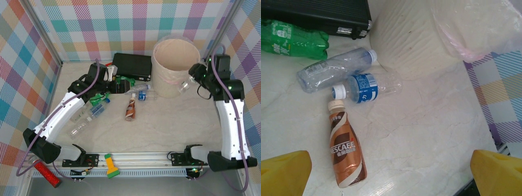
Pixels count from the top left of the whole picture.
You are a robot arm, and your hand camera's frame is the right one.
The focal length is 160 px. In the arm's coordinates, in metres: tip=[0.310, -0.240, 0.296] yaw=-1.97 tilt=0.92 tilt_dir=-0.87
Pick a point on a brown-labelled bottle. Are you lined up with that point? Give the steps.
Brown-labelled bottle: at (344, 153)
Going straight down, the gripper lands at: (318, 156)
Error right in the image ≈ 0.036 m
Error up in the image ≈ 0.004 m
Image right, in the arm's axes = (cos(yaw), sin(yaw)) = (cos(-1.97), sin(-1.97)) = (-0.389, -0.921)
Image up, in the arm's axes = (-sin(yaw), cos(yaw)) = (0.921, -0.389)
Move = error right · image right + error up · image up = 0.036 · (-0.389, -0.921) + 0.004 · (0.921, -0.389) = (-0.010, -0.035) m
Goal = tip + move = (0.310, -0.240) + (-0.010, -0.035) = (0.300, -0.275) m
Distance to move = √((-0.010)² + (-0.035)²) = 0.036 m
Lined up (within 0.02 m)? 0.036 ≥ 0.02, so no
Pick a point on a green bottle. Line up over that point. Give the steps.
Green bottle: at (298, 39)
Going straight down, the gripper lands at: (318, 156)
Error right in the image ≈ -0.071 m
Error up in the image ≈ 0.204 m
Image right, in the arm's axes = (cos(yaw), sin(yaw)) = (cos(-1.97), sin(-1.97)) = (-0.389, -0.921)
Image up, in the arm's axes = (-sin(yaw), cos(yaw)) = (0.921, -0.389)
Move = error right · image right + error up · image up = -0.071 · (-0.389, -0.921) + 0.204 · (0.921, -0.389) = (0.216, -0.014) m
Goal = tip + move = (0.310, -0.240) + (0.216, -0.014) = (0.526, -0.254) m
Distance to move = √(0.216² + (-0.014)²) = 0.216 m
Lined up to begin with (within 0.02 m)? 0.216 ≥ 0.02, so no
